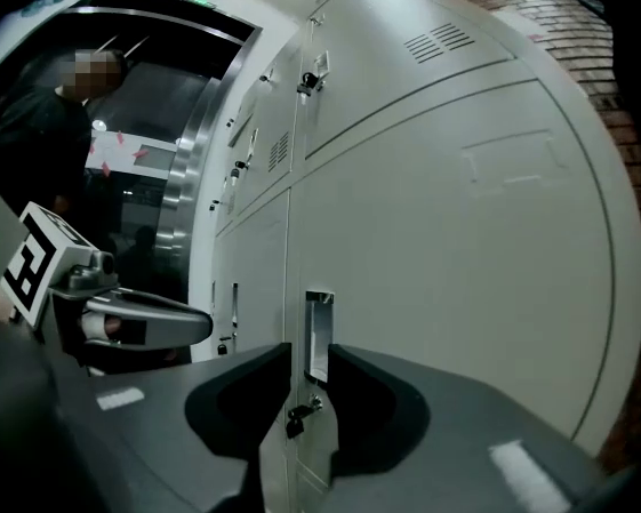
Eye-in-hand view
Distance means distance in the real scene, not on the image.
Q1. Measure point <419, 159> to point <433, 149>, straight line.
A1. 0.5 inches

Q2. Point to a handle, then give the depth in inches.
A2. <318, 336>, 6.7 inches

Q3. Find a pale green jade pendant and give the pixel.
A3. This photo doesn't show any pale green jade pendant.

